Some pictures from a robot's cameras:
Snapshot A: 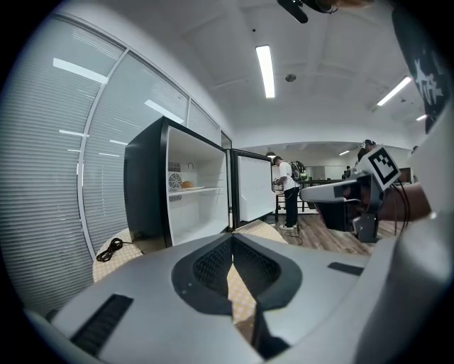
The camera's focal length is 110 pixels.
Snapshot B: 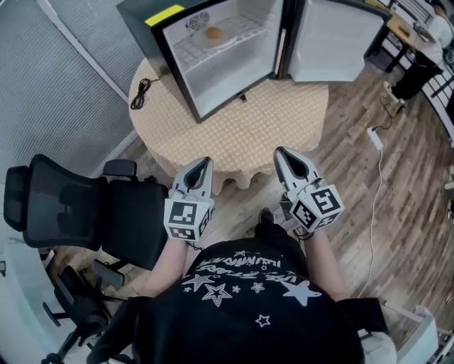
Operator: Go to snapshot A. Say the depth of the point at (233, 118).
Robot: 320 centimeters
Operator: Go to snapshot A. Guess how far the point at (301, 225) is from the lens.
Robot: 204 centimeters
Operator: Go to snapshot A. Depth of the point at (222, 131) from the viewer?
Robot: 254 centimeters
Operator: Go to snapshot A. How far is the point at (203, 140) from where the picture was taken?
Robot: 41 centimeters
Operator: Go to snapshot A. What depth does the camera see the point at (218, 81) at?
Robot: 193 centimeters
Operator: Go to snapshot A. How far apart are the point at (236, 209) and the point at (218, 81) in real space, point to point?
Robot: 279 centimeters
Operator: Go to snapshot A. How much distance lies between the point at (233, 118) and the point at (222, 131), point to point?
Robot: 108 centimeters
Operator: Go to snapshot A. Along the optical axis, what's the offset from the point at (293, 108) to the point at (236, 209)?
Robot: -196 centimeters
